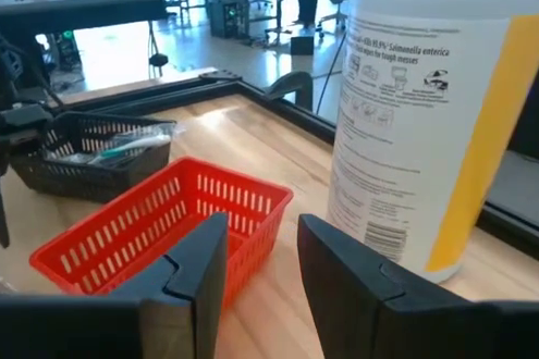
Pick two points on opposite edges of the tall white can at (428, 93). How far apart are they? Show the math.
Actual size ≈ 10.2 cm
Endpoints: (344, 59), (512, 128)
Apparent size = √((512 − 344)² + (128 − 59)²) = 182 px
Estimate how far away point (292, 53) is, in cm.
390.0
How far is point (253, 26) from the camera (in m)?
4.55
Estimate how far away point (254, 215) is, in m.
0.29
